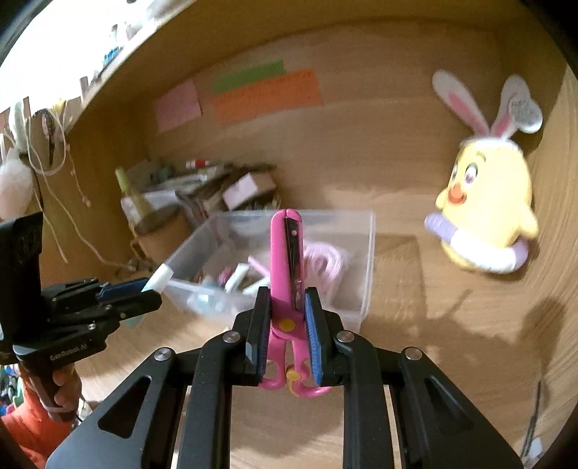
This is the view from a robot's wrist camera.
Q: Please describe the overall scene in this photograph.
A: The photograph shows a wooden surface with a curved wooden wall behind it, viewed past black gripper fingers that hold a bright pink object. A container of assorted items stands near the centre, and a plush toy is at the right. At the left, a hand in an orange-red sleeve holds another black device.
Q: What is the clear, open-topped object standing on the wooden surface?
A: It is a transparent plastic bin holding several items.
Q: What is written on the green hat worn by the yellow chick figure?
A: The yellow chick figure is not wearing a green hat; it has bunny ears on its head.
Q: Please tell me whether the surface at (234, 106) or the spot located at (158, 277) is farther from the camera.
A: The surface at (234, 106)
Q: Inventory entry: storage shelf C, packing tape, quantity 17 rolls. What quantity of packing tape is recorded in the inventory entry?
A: The recorded quantity of packing tape is 17 rolls.
Q: Depth to the surface at (173, 127), please. No need to be exact. Don't use digits.
A: Four hundred twenty-one millimetres
